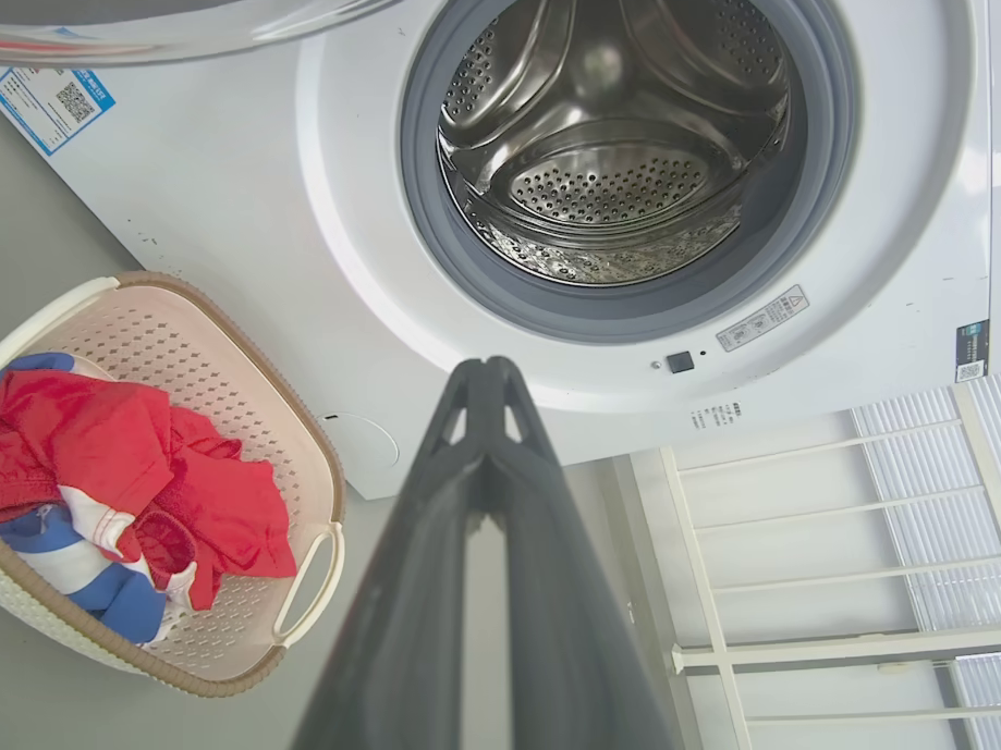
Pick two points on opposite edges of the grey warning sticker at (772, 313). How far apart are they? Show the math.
Real span ≈ 8.3 cm
Endpoints: (722, 345), (804, 294)
Span in pixels = √((804 - 722)² + (345 - 294)²) = 97 px
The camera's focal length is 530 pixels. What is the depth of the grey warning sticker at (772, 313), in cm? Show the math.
Depth = focal length · real span / span in pixels = 530 · 8.3 / 97 = 45.4 cm
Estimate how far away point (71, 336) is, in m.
0.429
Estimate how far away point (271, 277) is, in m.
0.520
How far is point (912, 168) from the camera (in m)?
0.374
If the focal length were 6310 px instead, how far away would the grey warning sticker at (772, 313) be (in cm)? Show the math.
Depth = focal length · real span / span in pixels = 6310 · 8.3 / 97 = 539.9 cm
